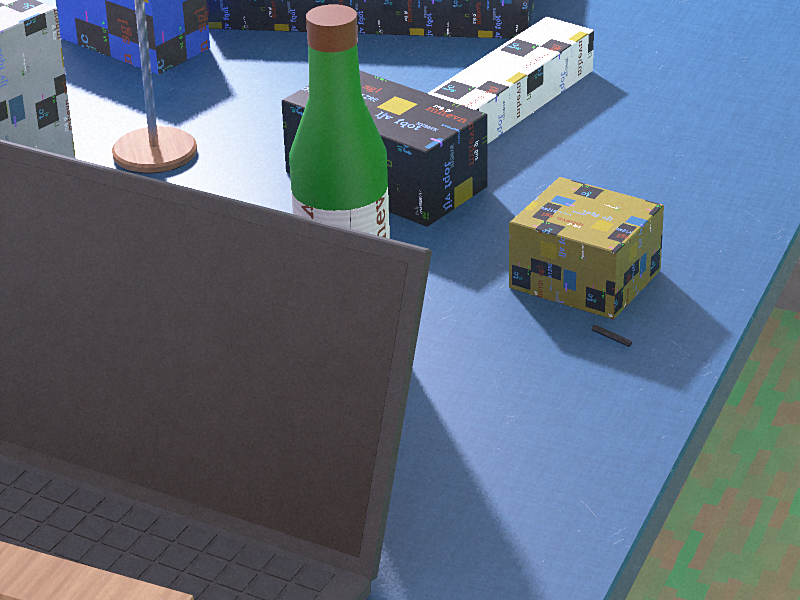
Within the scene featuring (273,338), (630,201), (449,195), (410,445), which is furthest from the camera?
(449,195)

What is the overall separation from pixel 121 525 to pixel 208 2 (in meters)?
0.680

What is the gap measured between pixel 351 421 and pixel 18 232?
0.237 m

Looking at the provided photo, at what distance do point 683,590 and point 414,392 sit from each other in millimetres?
828

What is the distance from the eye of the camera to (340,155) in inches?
47.79

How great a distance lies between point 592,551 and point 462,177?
396 millimetres

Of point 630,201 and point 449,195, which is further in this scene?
point 449,195

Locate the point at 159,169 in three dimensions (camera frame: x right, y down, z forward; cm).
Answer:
(-17.9, -9.7, 150.8)

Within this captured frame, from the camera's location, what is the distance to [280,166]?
151.5 cm

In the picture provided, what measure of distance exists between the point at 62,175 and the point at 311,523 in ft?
0.808

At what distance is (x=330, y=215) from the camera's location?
48.49 inches

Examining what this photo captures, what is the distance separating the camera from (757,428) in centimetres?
223.5

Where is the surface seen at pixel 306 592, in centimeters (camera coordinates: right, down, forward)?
(-5.0, 15.8, 108.9)

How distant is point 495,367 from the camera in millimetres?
1286

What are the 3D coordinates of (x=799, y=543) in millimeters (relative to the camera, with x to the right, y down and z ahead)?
(409, 249, 2068)

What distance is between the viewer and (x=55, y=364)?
117.5 centimetres

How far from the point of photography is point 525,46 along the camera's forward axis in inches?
62.69

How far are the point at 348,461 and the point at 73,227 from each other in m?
0.214

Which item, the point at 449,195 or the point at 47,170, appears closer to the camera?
the point at 47,170

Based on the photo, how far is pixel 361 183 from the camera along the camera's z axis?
122.3 centimetres

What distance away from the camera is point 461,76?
155.1 centimetres

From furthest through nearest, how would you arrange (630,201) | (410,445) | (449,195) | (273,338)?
(449,195), (630,201), (410,445), (273,338)
